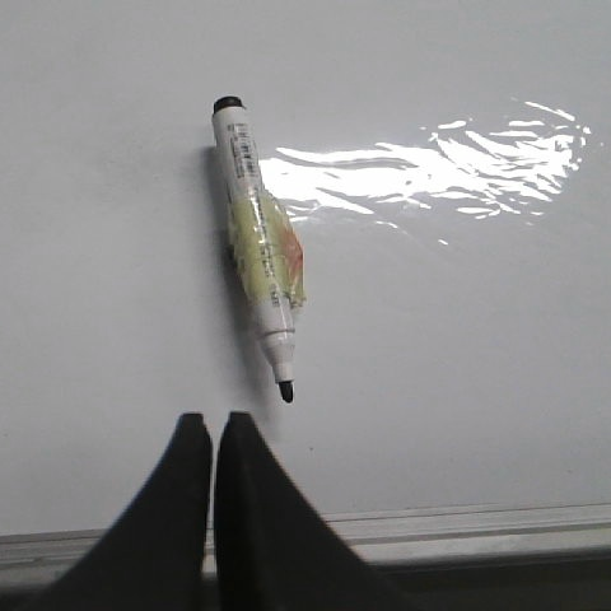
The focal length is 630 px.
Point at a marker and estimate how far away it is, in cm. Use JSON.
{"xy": [266, 247], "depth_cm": 24.5}
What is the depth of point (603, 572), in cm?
23.6
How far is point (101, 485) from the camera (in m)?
0.238
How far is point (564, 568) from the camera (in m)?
0.234
